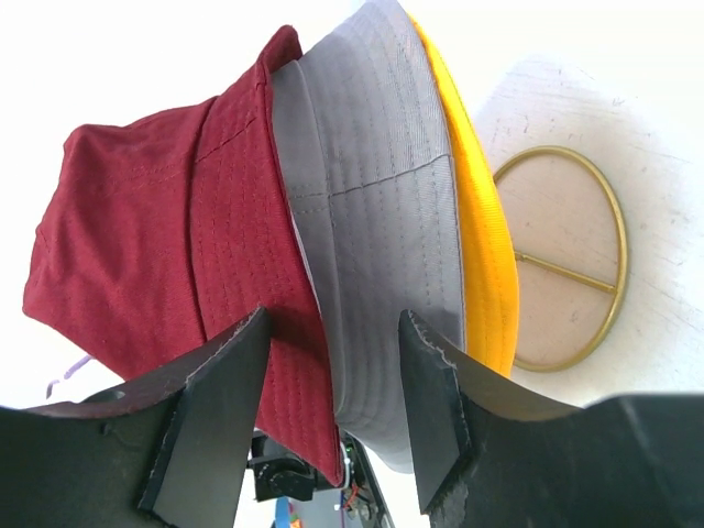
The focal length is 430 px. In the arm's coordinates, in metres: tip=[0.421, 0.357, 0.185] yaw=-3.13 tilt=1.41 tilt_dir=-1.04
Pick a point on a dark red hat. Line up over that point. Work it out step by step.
Dark red hat: pixel (167, 235)
Where the gripper would land: (334, 318)
Gap right in the image ~ -0.031 m
Gap up in the image ~ 0.031 m
Image right, in the arm's axes = (cos(yaw), sin(yaw)) = (cos(-3.13), sin(-3.13)) = (-1.000, -0.012)
Image up, in the arm's axes = (-sin(yaw), cos(yaw)) = (0.012, -1.000)
Move = gap right * image right + gap up * image up = -0.031 * (-1.000, -0.012) + 0.031 * (0.012, -1.000) = (0.031, -0.031) m
Target = tip + move = (0.421, 0.357) + (0.031, -0.031) = (0.452, 0.326) m
Distance to move = sqrt(0.031**2 + (-0.031)**2) = 0.044 m
Lined up already (within 0.02 m)? 0.044 >= 0.02, so no
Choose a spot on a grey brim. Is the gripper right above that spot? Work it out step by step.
Grey brim: pixel (360, 129)
Where the gripper would land: (334, 318)
Gap right in the image ~ 0.003 m
Gap up in the image ~ 0.070 m
Image right, in the arm's axes = (cos(yaw), sin(yaw)) = (cos(-3.13), sin(-3.13)) = (-1.000, -0.012)
Image up, in the arm's axes = (-sin(yaw), cos(yaw)) = (0.012, -1.000)
Move = gap right * image right + gap up * image up = 0.003 * (-1.000, -0.012) + 0.070 * (0.012, -1.000) = (-0.002, -0.070) m
Target = tip + move = (0.421, 0.357) + (-0.002, -0.070) = (0.419, 0.287) m
Distance to move = sqrt((-0.002)**2 + (-0.070)**2) = 0.070 m
Lined up (within 0.02 m)? 0.070 >= 0.02, so no
